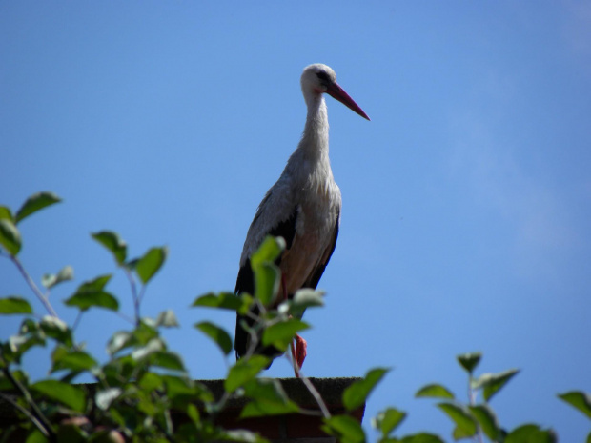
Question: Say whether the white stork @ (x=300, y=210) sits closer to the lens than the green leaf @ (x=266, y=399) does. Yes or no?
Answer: no

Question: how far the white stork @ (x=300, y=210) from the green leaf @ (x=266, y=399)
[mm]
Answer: Best guess: 1644 millimetres.

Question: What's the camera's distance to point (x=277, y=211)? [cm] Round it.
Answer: I'd say 311 centimetres.

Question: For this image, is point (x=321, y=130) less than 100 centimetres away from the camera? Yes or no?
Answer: no

